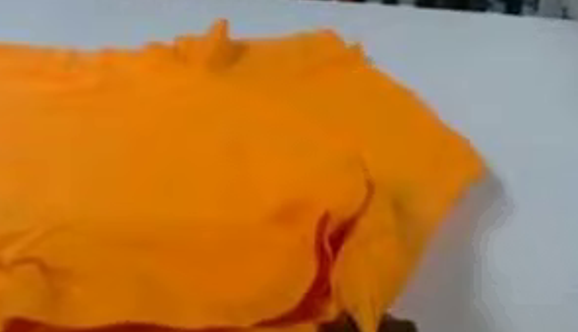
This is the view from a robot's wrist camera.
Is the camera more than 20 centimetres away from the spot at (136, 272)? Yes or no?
Yes
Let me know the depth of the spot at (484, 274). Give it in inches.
It's roughly 11.5 inches from the lens.
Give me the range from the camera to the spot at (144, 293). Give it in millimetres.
It's roughly 277 millimetres from the lens.
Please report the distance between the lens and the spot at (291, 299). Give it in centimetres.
About 26.9 centimetres from the camera.
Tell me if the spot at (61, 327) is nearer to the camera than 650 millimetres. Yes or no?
Yes
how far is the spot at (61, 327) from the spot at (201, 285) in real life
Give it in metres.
Estimated: 0.058 metres.
